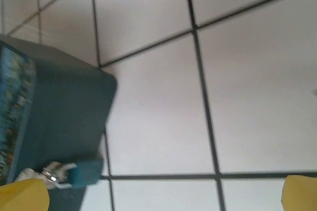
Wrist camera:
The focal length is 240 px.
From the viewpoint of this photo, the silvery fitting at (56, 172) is 7.1 inches away.
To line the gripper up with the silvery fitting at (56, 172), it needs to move 3.2 inches to the left.
